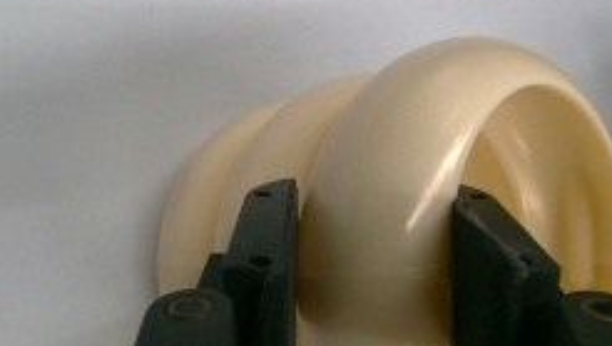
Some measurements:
The z-distance from the camera to the cup at pixel (386, 158) is 9.0 centimeters.
Relative to the camera, point (207, 83) sits at a depth of 17.7 centimeters.
A string stretched from point (409, 135) to point (90, 277) would measure 10.2 centimeters.
Of point (409, 135) and point (108, 68), the one in front from the camera's view is point (409, 135).
Seen from the camera, point (31, 143) lies at a depth of 14.3 centimeters.
In this photo, of point (90, 277) and point (381, 282), the more distant one is point (90, 277).
